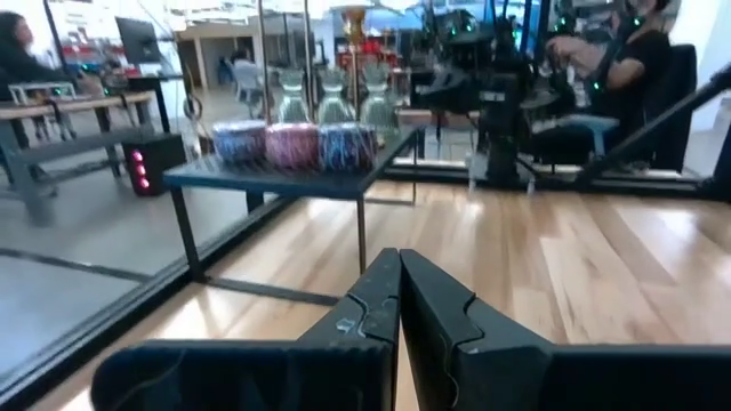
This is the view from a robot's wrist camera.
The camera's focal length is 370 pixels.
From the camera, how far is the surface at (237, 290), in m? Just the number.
0.4
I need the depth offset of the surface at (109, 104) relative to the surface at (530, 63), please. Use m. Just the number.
2.5
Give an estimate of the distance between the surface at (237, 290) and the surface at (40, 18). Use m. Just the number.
3.7
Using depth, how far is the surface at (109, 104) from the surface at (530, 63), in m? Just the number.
3.6
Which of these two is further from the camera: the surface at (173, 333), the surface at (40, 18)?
surface at (40, 18)
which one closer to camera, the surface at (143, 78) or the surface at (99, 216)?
surface at (99, 216)
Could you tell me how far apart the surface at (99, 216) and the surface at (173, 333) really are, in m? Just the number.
2.9
